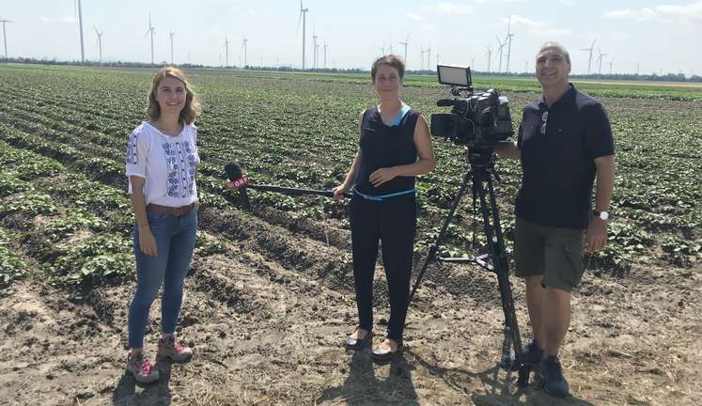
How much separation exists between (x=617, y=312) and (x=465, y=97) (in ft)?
9.87

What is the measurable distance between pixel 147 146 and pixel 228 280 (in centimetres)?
278

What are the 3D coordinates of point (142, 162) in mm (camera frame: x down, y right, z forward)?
(-284, -1449, 3711)

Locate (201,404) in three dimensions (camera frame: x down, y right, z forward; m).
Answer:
(1.49, -1.10, 3.95)

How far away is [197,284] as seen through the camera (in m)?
6.16

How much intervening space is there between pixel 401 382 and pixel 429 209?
16.8 feet

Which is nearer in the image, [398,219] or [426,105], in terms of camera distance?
[398,219]

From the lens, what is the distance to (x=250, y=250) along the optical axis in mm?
7348

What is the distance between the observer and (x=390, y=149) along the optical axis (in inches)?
164

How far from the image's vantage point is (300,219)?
8.34 metres

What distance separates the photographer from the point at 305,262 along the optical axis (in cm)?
685

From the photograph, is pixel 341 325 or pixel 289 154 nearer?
pixel 341 325

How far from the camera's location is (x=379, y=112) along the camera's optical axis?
14.0 feet

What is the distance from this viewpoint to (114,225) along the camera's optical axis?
26.1 feet

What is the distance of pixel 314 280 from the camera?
6402mm

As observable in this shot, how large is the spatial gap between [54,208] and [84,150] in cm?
649

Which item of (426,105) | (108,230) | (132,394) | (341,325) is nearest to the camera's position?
(132,394)

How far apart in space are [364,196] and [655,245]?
5.40m

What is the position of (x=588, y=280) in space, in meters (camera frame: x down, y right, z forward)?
(0.93, 2.84, 6.39)

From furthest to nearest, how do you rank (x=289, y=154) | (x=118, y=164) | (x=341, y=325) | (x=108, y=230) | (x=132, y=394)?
(x=289, y=154), (x=118, y=164), (x=108, y=230), (x=341, y=325), (x=132, y=394)

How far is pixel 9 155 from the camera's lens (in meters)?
12.6

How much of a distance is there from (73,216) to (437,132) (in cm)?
617

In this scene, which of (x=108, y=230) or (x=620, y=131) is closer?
(x=108, y=230)
